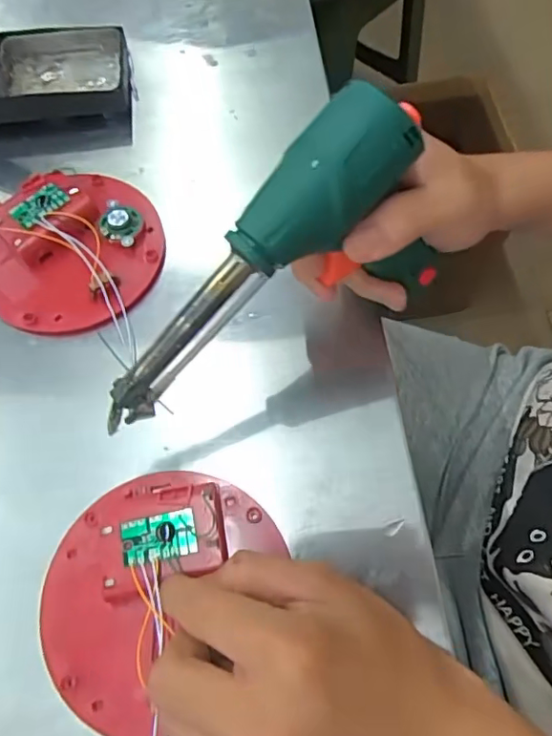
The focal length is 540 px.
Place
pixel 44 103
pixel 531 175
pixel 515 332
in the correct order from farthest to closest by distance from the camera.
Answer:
pixel 515 332 → pixel 44 103 → pixel 531 175

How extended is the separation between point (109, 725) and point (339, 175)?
10.25 inches

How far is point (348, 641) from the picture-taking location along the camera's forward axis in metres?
0.199

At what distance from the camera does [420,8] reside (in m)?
1.083

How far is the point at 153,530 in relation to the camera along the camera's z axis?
0.871 feet

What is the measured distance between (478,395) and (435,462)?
6.7 cm

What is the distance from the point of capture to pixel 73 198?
0.355 m

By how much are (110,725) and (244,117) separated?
1.292ft

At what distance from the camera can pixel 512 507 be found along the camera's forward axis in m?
0.374

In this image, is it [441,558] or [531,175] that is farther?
[441,558]

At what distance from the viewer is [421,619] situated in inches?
21.59

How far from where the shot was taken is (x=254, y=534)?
11.12 inches

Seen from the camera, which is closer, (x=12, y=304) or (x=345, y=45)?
(x=12, y=304)

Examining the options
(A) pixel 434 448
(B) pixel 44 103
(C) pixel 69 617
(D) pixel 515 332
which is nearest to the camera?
(C) pixel 69 617

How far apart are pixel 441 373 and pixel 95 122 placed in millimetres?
344

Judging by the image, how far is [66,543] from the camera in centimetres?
28.1

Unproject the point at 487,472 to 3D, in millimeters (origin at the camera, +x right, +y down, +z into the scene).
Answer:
(166, 82, 428)

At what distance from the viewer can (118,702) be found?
24.9 centimetres

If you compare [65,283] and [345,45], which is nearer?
[65,283]

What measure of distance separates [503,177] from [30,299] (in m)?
0.288

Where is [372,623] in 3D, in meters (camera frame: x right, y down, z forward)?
(0.038, 0.100, 0.212)

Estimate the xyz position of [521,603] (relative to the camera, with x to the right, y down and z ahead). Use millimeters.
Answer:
(155, 149, 344)

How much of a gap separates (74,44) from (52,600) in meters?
0.412
